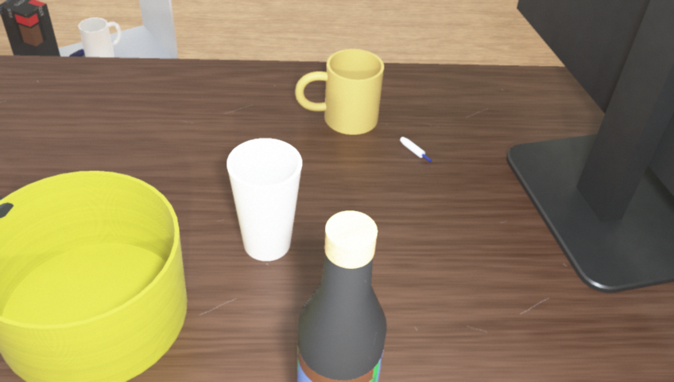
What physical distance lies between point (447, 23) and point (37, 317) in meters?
2.184

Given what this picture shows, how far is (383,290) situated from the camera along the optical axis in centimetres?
66.7

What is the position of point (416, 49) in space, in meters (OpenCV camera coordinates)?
(0.279, -0.492, 2.426)

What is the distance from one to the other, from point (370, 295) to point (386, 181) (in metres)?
0.346

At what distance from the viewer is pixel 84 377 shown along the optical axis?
55.9 cm

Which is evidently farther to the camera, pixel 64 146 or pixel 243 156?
pixel 64 146

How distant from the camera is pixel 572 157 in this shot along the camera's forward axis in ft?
2.647

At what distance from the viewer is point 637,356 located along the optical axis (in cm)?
62.7

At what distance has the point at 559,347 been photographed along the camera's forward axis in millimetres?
630

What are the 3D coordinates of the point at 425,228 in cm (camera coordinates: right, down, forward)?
(9.3, 3.9, 72.9)

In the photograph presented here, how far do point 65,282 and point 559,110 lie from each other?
2.029 feet

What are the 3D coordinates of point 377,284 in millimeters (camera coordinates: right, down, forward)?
(40, 90, 671)

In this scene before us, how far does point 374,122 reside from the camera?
83.9cm

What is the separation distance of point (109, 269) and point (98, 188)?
8.1 centimetres

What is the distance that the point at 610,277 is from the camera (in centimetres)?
67.9

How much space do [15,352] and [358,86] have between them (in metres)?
0.440

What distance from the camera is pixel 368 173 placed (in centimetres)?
78.6

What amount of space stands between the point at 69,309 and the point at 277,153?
23.6 cm

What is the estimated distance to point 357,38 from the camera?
2459 mm

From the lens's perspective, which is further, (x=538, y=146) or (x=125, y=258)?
(x=538, y=146)
